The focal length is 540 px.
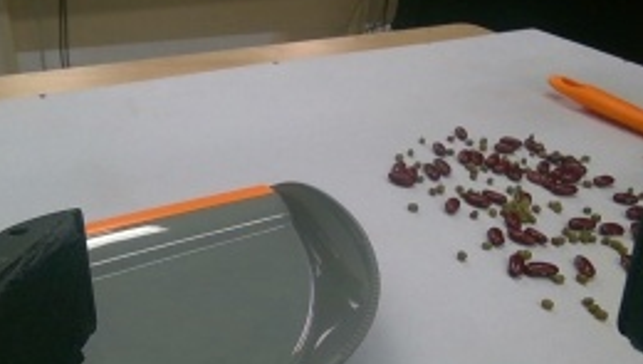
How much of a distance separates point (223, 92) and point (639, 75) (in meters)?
0.453

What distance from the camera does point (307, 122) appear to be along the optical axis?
15.29 inches

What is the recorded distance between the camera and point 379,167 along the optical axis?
1.130 feet

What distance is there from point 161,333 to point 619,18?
1046mm

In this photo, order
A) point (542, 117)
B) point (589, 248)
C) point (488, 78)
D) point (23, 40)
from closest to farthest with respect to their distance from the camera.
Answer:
point (589, 248), point (542, 117), point (488, 78), point (23, 40)

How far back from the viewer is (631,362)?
22.2 centimetres

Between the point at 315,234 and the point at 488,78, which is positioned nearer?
the point at 315,234

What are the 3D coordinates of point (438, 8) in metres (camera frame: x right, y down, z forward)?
(0.311, -0.459, 1.476)

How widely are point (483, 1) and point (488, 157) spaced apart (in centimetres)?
106.6

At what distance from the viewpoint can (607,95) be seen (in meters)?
0.466

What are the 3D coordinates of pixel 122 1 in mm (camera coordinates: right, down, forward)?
(-542, -490, 1468)

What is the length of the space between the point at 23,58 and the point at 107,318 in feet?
4.700

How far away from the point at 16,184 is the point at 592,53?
0.626m

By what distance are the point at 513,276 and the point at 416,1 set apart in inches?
55.99

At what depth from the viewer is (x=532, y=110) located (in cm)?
46.5

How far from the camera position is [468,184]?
339 mm

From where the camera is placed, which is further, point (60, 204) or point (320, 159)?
point (320, 159)

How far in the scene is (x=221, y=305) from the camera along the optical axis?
0.727ft

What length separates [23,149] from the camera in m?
0.311

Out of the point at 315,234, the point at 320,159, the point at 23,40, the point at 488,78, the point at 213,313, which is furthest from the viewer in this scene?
the point at 23,40

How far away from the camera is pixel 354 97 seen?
1.448ft

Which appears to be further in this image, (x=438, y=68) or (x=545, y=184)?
(x=438, y=68)

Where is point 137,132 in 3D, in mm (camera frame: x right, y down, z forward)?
(-120, -32, 346)
